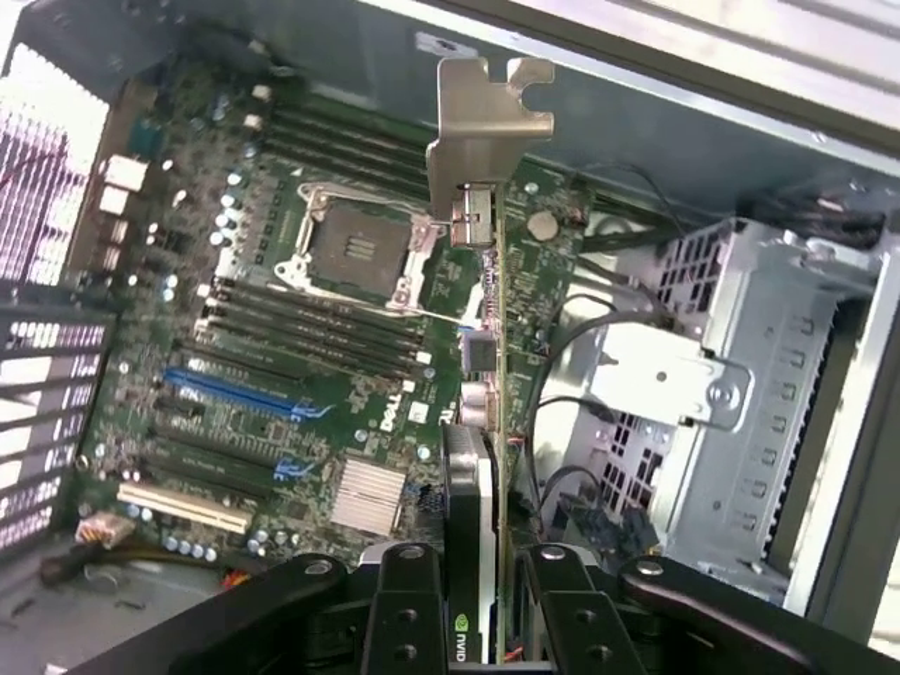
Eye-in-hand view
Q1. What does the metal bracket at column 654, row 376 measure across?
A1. 4.7 cm

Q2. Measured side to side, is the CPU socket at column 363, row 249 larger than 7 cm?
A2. yes

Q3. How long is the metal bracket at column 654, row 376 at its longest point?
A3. 8.5 cm

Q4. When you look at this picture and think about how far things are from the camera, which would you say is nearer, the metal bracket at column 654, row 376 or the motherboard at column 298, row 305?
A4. the metal bracket

